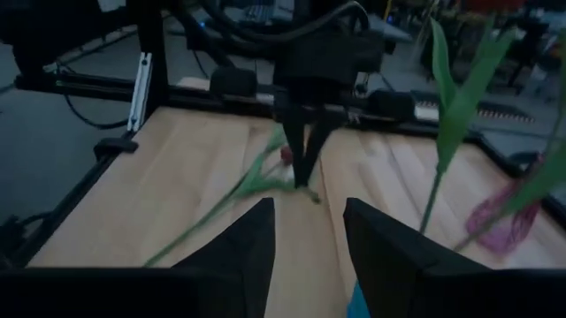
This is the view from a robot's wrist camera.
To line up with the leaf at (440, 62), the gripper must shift right.
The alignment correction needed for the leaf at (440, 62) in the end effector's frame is 0.102 m to the right and 0.050 m up.
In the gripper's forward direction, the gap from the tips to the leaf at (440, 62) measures 0.124 m.
